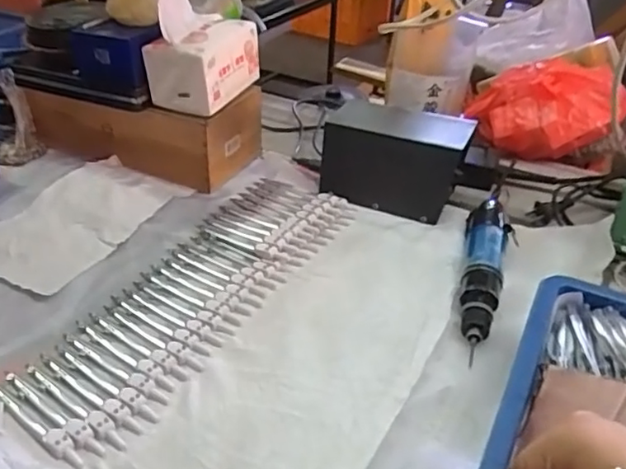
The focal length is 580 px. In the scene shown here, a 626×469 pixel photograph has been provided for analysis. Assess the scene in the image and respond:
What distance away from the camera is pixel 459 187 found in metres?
0.788

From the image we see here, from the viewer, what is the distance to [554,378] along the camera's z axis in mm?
394

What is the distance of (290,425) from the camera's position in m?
0.450

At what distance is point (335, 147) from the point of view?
0.721 metres

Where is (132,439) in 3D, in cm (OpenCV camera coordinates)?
(-13.9, 15.7, 43.6)

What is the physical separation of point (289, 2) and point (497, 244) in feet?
5.734

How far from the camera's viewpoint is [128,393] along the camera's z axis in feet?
1.537

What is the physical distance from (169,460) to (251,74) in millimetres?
524

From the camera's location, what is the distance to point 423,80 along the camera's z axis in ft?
3.034

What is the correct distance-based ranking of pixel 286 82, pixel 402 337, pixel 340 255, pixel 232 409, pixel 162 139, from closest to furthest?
pixel 232 409 < pixel 402 337 < pixel 340 255 < pixel 162 139 < pixel 286 82

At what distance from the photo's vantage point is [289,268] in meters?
0.630

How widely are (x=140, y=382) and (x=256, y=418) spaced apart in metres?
0.106

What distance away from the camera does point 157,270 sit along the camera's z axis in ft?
2.019

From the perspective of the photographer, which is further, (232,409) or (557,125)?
(557,125)

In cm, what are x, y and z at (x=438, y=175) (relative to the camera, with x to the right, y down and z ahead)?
(14.1, -6.8, 68.5)

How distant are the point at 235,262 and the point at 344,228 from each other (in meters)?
0.146

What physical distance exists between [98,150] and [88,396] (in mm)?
476

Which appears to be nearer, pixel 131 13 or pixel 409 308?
pixel 409 308

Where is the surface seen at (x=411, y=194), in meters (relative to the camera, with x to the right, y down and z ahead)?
(0.115, -0.047, 0.708)

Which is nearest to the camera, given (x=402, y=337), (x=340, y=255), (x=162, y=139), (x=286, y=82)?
(x=402, y=337)

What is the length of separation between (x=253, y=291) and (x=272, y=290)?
0.78 inches

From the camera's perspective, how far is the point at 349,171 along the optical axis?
28.44 inches
